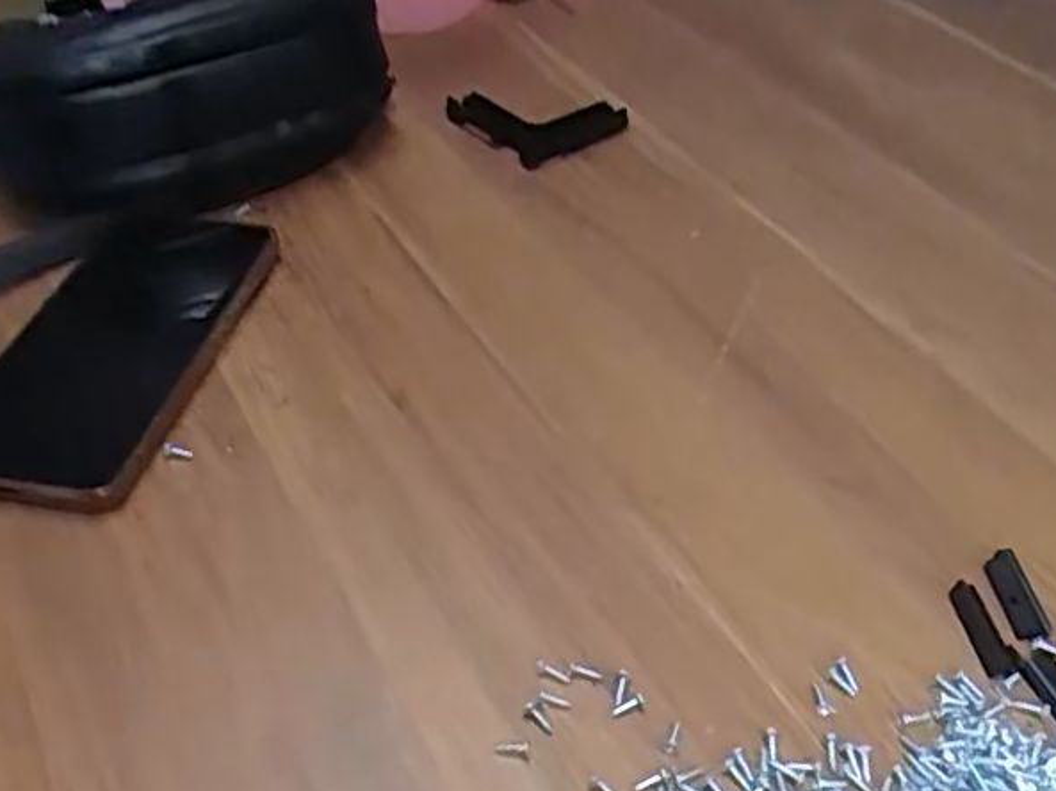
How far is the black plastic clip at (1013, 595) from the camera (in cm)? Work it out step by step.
Opposite edges: (999, 549), (1044, 640)
Actual size ≈ 3.5 cm
Size in pixels = √((1044 - 999)² + (640 - 549)²) = 102 px
Focal length ≈ 990 px
Distance = focal length × actual size / size in pixels = 990 × 3.5 / 102 = 34.0 cm
